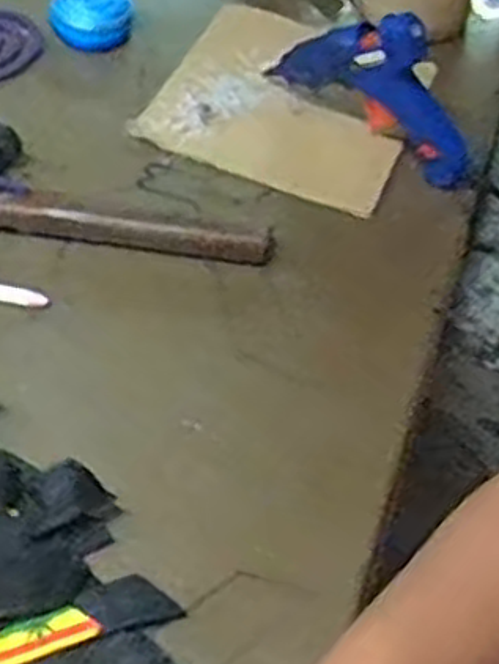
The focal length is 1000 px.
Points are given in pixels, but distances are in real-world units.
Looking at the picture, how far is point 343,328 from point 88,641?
0.715ft

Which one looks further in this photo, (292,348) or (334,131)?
(334,131)

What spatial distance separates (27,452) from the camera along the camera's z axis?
47.6cm

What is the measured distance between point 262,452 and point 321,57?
0.257m

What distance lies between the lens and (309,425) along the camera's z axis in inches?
20.18

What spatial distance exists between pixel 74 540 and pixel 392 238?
0.851 feet

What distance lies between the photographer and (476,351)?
74.6cm

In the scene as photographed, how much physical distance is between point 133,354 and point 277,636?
6.40 inches

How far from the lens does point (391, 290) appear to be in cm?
55.9

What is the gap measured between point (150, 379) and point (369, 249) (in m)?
0.153

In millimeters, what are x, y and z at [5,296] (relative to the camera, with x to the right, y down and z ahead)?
(-131, -19, 529)

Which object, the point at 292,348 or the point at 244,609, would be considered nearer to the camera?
the point at 244,609

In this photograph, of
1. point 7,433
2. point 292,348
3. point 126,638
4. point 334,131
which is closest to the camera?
point 126,638

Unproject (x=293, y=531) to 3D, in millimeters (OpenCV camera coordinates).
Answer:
(20, 91, 471)

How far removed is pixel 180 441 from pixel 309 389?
7.5 centimetres

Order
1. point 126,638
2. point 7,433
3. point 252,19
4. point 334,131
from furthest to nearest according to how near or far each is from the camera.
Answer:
1. point 252,19
2. point 334,131
3. point 7,433
4. point 126,638

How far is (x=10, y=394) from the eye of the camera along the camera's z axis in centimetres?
49.6

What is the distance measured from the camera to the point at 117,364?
520 mm

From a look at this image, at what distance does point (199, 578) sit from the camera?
45.1 cm

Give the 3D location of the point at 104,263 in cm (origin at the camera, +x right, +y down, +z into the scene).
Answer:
(-8.0, -3.8, 54.6)

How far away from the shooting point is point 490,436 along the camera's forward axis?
2.640 ft

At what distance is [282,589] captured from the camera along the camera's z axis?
45.2 centimetres
